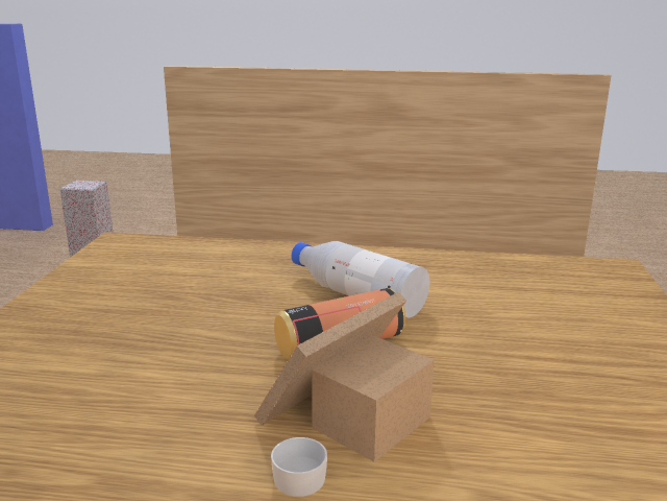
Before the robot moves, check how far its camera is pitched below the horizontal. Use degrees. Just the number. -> 21
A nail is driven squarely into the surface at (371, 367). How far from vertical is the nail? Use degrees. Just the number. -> 0
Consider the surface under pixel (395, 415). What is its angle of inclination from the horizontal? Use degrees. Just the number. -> 90
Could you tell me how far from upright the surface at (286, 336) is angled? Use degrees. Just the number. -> 1
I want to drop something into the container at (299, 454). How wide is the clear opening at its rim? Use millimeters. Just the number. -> 40
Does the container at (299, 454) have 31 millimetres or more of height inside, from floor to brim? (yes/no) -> no
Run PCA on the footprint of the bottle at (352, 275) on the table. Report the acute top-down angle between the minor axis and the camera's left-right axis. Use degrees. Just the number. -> 49
